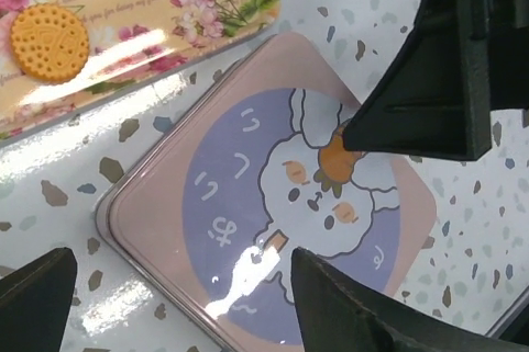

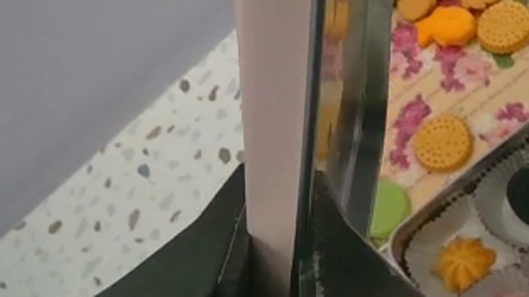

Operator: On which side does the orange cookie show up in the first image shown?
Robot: Left
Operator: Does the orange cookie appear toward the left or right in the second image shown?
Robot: Right
